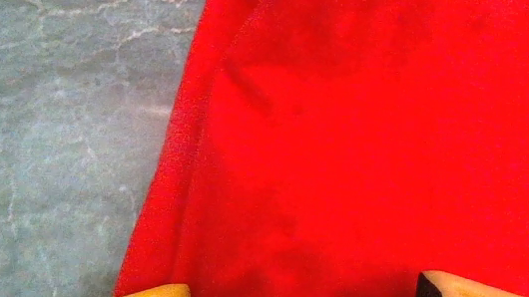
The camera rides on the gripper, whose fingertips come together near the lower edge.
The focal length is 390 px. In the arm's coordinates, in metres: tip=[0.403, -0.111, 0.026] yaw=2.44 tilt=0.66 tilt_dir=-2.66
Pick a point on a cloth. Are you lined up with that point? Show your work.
Cloth: pixel (398, 107)
Going straight down, the gripper lands at: (301, 293)
Gap right in the image ≈ 0.029 m
Gap up in the image ≈ 0.048 m
Image right, in the arm's axes = (cos(yaw), sin(yaw)) = (cos(2.44), sin(2.44)) = (-0.764, 0.645)
Image up, in the arm's axes = (-sin(yaw), cos(yaw)) = (-0.645, -0.764)
Move = gap right × image right + gap up × image up = 0.029 × (-0.764, 0.645) + 0.048 × (-0.645, -0.764) = (-0.053, -0.018) m
Goal = tip + move = (0.403, -0.111) + (-0.053, -0.018) = (0.350, -0.129) m
Distance to move = √((-0.053)² + (-0.018)²) = 0.056 m
Lined up (within 0.02 m)? 0.056 ≥ 0.02, so no
